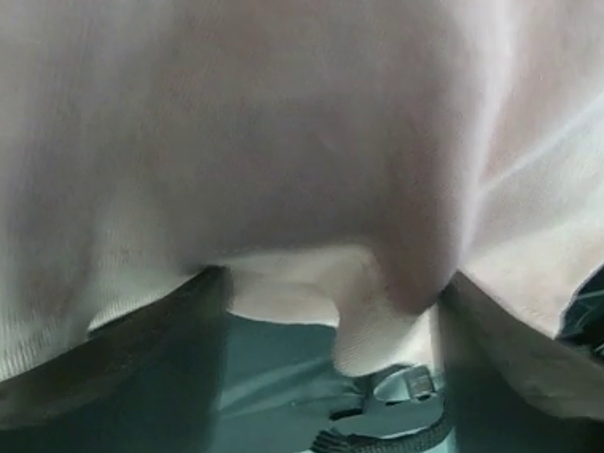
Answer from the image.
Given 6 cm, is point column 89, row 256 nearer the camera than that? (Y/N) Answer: N
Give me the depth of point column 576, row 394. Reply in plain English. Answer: It's roughly 7.2 cm from the lens.
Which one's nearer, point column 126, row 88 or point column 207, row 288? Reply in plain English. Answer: It looks like point column 126, row 88 is nearer.
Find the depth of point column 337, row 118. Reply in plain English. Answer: Its depth is about 10.6 cm.
